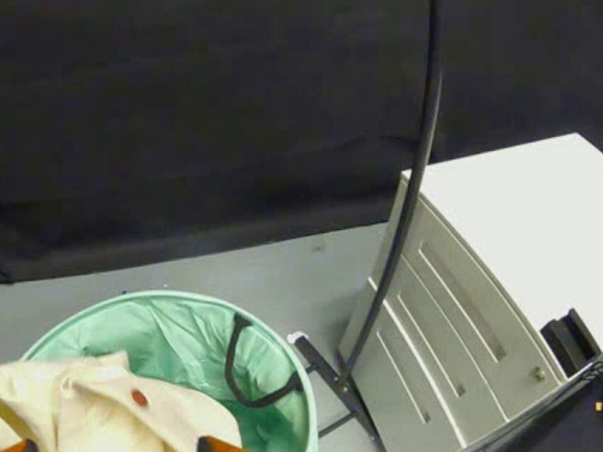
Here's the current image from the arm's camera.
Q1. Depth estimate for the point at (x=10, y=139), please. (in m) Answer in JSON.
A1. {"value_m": 0.753}

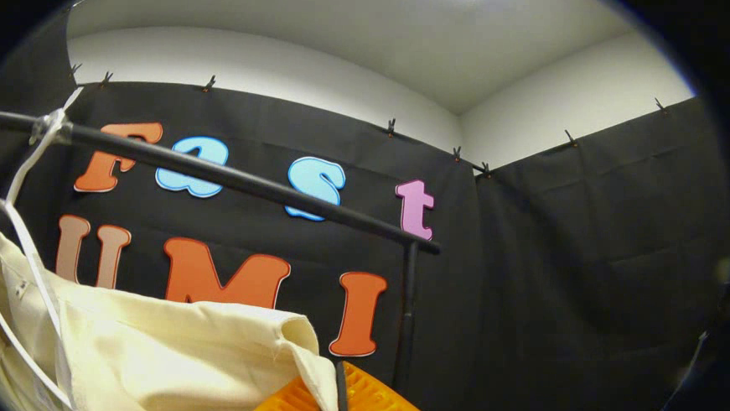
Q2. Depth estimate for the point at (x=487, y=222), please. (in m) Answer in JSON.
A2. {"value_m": 1.225}

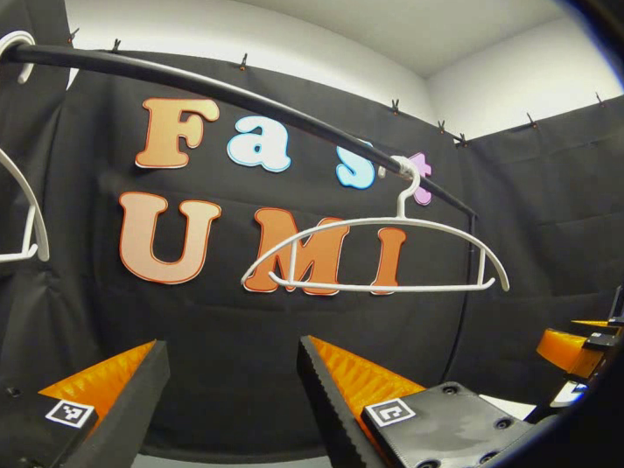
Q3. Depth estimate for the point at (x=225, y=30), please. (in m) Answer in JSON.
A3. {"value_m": 1.229}

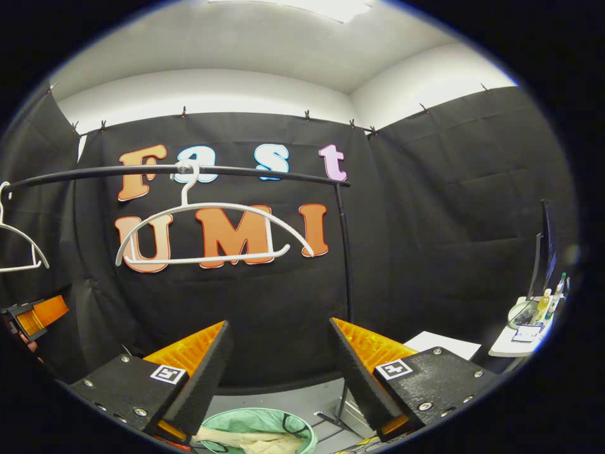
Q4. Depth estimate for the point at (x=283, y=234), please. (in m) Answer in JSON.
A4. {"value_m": 1.068}

